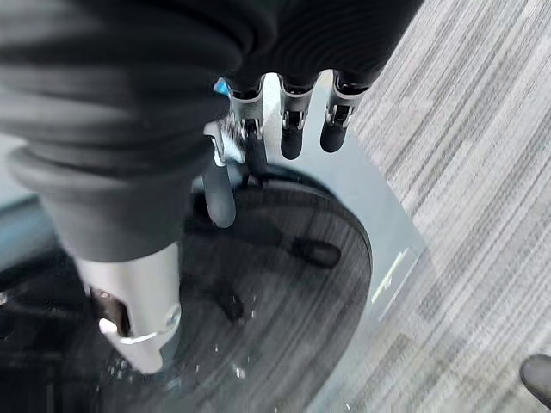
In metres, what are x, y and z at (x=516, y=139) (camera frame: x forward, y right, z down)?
(0.550, 0.517, -0.162)

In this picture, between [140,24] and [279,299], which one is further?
[279,299]

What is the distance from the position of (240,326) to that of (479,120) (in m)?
0.697

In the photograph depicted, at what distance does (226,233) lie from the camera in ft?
0.651

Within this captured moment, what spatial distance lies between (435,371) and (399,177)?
17.21 inches

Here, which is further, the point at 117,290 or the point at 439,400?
the point at 439,400

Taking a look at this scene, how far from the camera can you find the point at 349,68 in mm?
83

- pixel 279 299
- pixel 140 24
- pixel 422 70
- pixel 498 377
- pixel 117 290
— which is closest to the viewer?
pixel 140 24

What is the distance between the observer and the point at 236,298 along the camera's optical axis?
0.670ft

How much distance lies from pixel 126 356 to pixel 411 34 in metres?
0.992

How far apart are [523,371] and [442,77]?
658 millimetres

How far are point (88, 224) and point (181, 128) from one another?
0.026 metres

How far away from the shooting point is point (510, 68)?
0.587m

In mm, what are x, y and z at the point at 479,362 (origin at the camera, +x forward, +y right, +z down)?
(529, 424, 281)

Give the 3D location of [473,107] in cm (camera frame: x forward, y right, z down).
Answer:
(61.6, 47.7, -25.5)

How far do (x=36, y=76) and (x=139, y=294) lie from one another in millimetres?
47

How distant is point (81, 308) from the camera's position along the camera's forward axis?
139mm

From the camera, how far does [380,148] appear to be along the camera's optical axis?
0.718m

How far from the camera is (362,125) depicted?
0.769m

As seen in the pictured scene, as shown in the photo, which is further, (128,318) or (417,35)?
(417,35)

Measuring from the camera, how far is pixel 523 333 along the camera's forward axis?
49.2 centimetres

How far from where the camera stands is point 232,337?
21.5 centimetres

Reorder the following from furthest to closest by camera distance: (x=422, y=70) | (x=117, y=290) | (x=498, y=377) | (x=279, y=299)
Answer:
(x=422, y=70)
(x=498, y=377)
(x=279, y=299)
(x=117, y=290)
